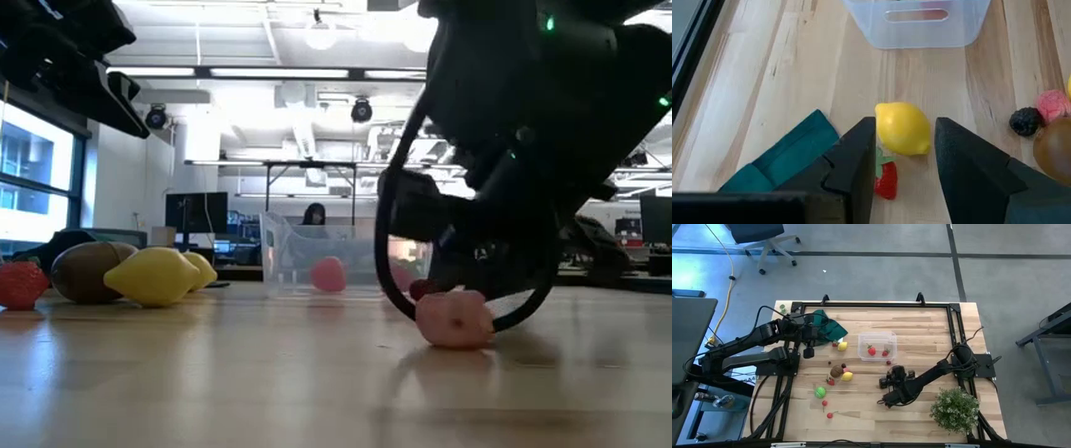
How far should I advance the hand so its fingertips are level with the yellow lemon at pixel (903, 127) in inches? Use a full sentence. Ignoring sideways offset, the yellow lemon at pixel (903, 127) is ahead of the fingertips along the gripper's axis by 5.3 in.
